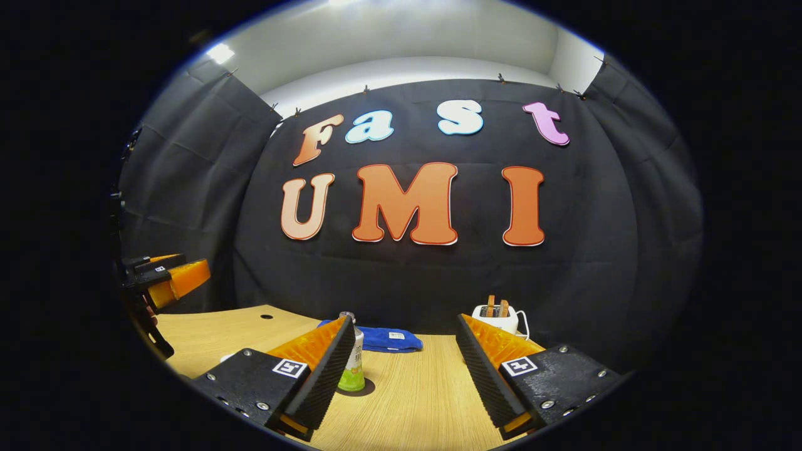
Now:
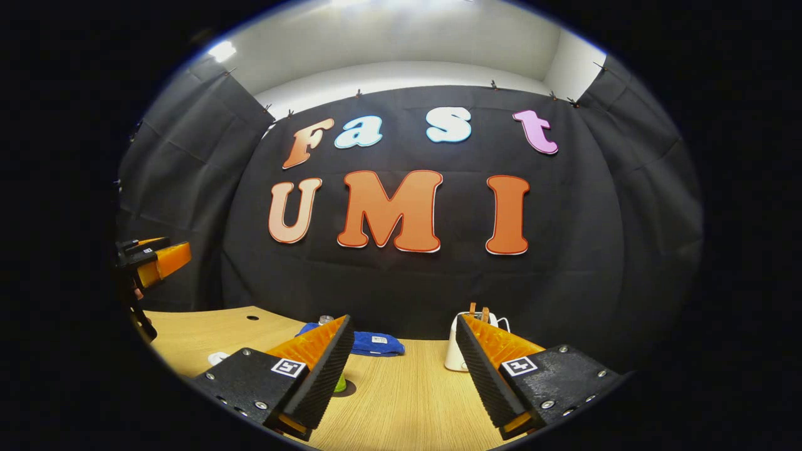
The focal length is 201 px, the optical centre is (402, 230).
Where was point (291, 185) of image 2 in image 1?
[302, 182]
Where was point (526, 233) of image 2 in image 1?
[542, 224]
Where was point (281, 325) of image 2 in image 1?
[295, 323]
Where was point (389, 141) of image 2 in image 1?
[401, 134]
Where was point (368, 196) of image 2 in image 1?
[382, 190]
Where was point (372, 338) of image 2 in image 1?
[389, 334]
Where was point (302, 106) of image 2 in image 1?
[309, 104]
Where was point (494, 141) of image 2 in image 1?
[506, 132]
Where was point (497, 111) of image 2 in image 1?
[507, 104]
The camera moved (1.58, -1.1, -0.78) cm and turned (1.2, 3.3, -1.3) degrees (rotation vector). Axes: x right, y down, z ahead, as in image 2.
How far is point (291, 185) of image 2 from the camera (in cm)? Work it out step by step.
In image 1: (302, 182)
Lens distortion: too large to triangulate
Depth by eye ≈ 77.5 cm
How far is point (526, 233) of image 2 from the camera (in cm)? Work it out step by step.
In image 1: (542, 224)
Lens distortion: too large to triangulate
Depth by eye ≈ 53.2 cm
